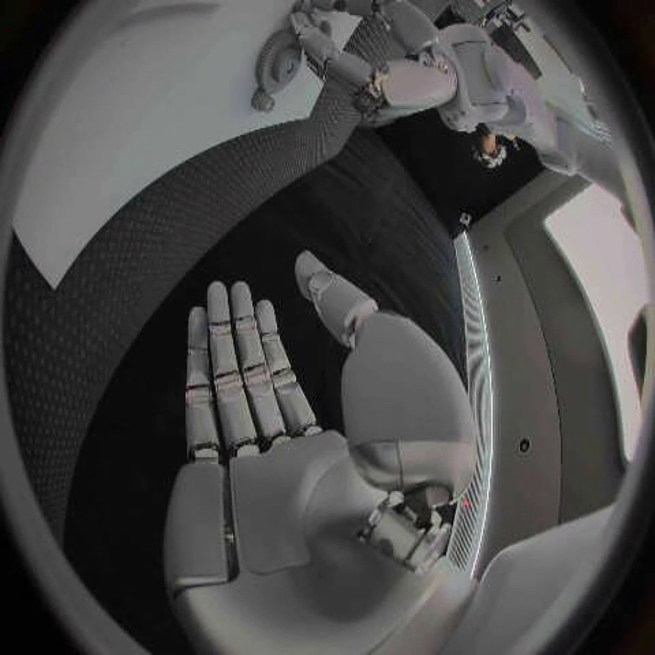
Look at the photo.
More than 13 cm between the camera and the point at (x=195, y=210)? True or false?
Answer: True
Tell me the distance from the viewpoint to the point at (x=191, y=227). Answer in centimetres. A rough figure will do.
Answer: About 19 cm from the camera.
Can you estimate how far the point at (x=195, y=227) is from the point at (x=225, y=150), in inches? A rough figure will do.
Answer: roughly 3 in
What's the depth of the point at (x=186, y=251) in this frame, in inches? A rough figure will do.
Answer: It's about 8 in away.
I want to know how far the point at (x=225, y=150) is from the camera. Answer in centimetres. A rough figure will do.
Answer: Roughly 16 cm.
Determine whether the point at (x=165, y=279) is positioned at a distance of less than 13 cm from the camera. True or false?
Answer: False
